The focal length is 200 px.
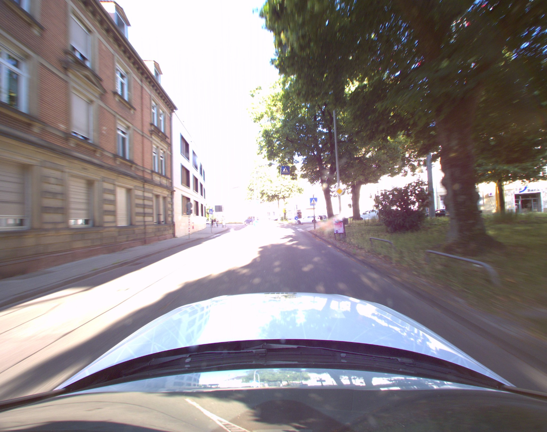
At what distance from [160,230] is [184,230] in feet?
17.7

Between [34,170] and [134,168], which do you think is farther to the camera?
[134,168]

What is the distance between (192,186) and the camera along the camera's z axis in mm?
24031

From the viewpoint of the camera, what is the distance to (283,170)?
1869 centimetres

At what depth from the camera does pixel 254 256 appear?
7811mm

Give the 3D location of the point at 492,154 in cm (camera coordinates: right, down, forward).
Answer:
(774, -215, 738)

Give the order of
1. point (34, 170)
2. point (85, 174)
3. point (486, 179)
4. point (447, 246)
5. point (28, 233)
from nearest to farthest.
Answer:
point (447, 246) < point (28, 233) < point (34, 170) < point (85, 174) < point (486, 179)

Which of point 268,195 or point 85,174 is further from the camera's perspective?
point 268,195

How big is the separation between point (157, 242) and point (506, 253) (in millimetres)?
16525

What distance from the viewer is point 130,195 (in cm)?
1226

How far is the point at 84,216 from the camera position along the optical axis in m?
9.24

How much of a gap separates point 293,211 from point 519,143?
58870 mm

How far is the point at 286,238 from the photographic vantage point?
14.0 metres

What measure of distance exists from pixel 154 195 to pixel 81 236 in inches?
280

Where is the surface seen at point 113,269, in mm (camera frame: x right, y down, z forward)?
(-5763, 1909, 7202)

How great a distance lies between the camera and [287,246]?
33.7 ft

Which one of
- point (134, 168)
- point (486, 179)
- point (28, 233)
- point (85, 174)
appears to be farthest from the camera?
point (486, 179)

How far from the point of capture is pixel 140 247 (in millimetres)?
11721

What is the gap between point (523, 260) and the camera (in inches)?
158

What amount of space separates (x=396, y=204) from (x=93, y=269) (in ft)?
44.3

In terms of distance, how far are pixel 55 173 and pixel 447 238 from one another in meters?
13.3

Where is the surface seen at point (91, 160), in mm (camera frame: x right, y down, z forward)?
(-8423, -2419, 9272)

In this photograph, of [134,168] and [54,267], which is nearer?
[54,267]
